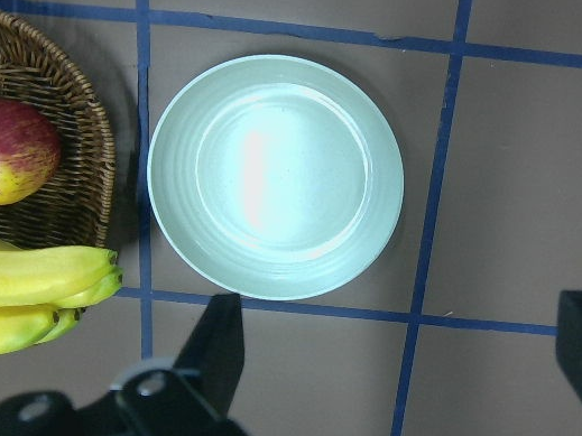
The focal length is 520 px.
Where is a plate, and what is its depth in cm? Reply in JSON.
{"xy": [276, 176], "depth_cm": 42.3}
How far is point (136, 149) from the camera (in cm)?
42.4
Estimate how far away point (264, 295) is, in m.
0.432
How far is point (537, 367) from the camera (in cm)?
48.6
